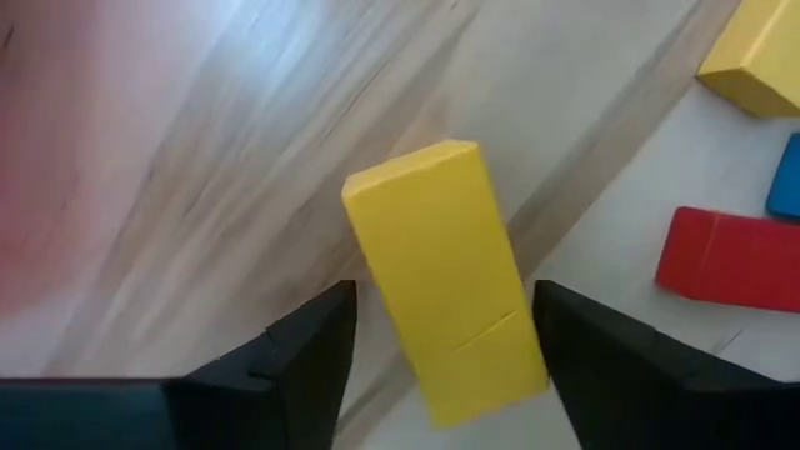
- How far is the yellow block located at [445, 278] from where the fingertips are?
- 1.2 inches
